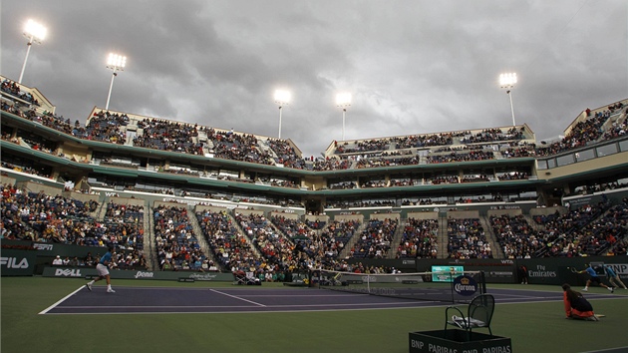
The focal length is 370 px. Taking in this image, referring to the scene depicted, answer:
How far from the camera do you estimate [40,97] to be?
47.7 metres

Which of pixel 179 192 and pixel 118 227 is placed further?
pixel 179 192

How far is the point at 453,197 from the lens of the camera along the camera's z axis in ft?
168

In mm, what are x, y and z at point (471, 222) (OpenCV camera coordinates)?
(18745, 5534, 44531)

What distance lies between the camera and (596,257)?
27375 millimetres

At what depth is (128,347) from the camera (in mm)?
6590

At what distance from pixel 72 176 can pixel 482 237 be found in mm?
48767

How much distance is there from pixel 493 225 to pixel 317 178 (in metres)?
26.6

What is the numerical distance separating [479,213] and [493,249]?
30.6 ft

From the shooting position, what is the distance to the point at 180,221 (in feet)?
138

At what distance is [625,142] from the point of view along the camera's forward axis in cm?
3816

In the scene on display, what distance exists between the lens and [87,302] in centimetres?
1256

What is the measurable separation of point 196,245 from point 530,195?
40945mm

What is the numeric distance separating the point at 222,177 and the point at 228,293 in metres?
34.0

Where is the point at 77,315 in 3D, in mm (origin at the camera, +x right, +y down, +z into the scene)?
(-6214, 3650, 9789)

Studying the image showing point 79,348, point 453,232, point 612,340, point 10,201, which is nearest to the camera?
point 79,348

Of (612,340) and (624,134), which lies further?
(624,134)

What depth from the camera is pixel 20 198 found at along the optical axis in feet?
103

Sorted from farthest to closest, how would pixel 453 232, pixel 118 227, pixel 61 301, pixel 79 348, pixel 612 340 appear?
pixel 453 232, pixel 118 227, pixel 61 301, pixel 612 340, pixel 79 348

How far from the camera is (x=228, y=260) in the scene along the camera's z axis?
116 feet

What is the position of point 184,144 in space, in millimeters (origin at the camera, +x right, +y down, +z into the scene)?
(-18138, -4552, 52406)

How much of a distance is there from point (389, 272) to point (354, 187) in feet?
66.2

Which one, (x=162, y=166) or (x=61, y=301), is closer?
(x=61, y=301)
